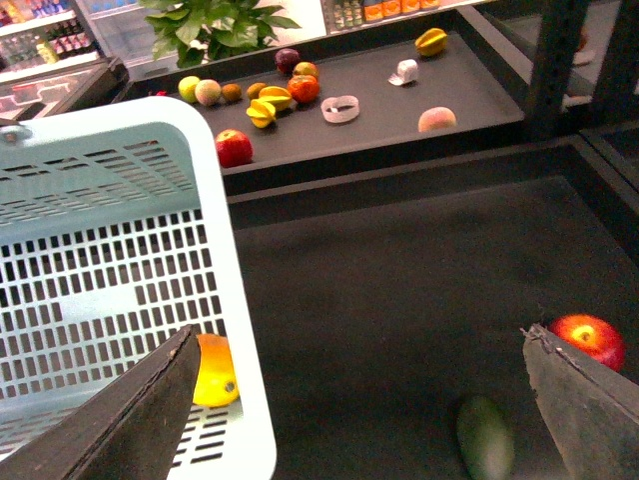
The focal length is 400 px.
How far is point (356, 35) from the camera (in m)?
1.333
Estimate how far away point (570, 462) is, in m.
0.083
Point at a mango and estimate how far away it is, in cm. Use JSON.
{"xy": [214, 372], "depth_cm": 36.8}
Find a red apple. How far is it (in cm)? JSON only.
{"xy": [588, 338], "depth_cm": 46.0}
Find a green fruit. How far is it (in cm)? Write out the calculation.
Position in the image: (486, 436)
Endpoints: (456, 439), (512, 435)
Apparent span = √((512 - 456)² + (439 - 435)²) = 56 px
Actual span ≈ 5.9 cm
Distance = focal length · actual span / apparent span = 400 · 5.9 / 56 = 42.1 cm
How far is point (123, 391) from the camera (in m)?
0.072
